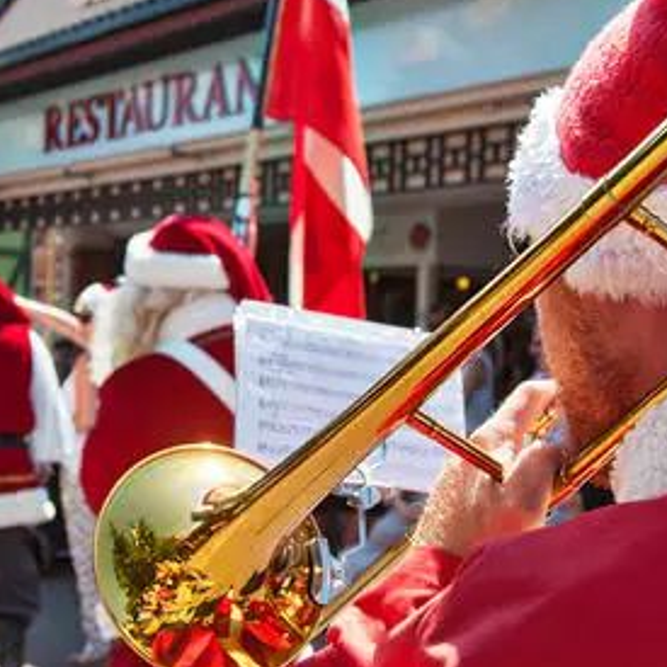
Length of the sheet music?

0.20 meters

